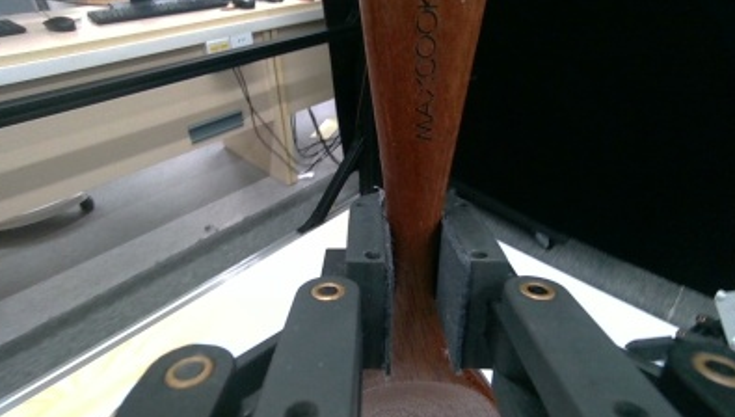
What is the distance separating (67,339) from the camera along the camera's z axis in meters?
1.15

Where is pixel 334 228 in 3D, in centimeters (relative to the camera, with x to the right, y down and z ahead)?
(-5.1, 2.9, 61.5)

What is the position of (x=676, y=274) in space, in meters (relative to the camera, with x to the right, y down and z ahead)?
(0.925, 0.198, 1.203)

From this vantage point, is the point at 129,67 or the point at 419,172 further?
the point at 129,67

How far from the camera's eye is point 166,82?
951 mm

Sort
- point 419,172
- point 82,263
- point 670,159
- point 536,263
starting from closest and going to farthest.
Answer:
point 419,172 → point 536,263 → point 670,159 → point 82,263

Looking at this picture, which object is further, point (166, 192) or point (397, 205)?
point (166, 192)

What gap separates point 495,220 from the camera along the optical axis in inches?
63.29

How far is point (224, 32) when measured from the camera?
1.25m

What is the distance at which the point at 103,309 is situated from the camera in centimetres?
122.6

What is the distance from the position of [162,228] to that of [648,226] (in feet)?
5.36

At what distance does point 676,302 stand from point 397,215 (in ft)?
5.07

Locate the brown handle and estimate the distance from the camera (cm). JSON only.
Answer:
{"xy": [419, 121], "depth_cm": 7.8}

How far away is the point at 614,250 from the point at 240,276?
4.021ft

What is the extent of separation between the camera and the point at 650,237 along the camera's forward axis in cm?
119.0

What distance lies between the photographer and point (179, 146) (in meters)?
1.35

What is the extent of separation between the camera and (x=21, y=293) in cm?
127.8

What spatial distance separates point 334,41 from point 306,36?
98mm
